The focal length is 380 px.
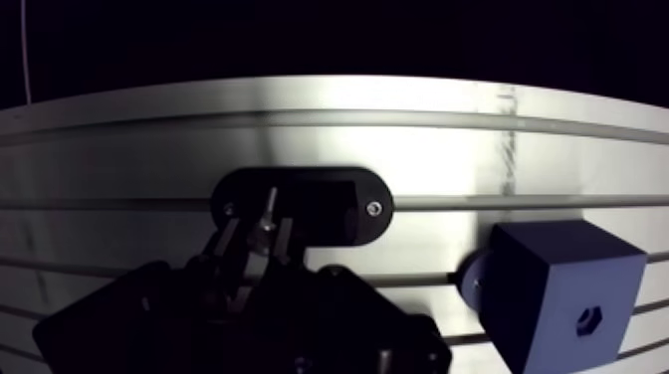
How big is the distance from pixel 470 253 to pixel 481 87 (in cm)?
10.3

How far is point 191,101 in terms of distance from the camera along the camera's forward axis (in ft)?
0.68

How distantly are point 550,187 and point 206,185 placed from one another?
216mm

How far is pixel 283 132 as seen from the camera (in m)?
0.21

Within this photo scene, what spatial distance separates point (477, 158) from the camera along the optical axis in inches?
8.47

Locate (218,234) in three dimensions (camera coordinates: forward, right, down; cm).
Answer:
(15.9, -4.8, 1.6)

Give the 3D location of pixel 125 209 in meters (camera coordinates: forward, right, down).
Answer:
(0.224, -0.133, 0.008)

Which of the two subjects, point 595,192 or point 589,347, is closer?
point 589,347

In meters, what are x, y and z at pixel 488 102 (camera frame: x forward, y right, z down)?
(0.207, 0.093, -0.056)

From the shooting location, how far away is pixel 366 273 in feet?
0.76

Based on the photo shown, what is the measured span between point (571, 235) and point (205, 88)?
232 mm

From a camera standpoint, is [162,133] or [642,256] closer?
[642,256]

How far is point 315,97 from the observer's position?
0.679ft

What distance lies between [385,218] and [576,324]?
0.415 ft

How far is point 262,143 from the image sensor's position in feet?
0.70

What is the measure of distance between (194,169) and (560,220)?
0.778 feet

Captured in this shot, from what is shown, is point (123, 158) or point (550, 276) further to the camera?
point (123, 158)

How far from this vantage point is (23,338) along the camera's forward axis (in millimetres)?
251

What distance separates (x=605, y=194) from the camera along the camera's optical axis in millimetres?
220

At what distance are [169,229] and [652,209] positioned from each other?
358 millimetres

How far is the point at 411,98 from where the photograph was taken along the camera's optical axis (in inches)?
8.16
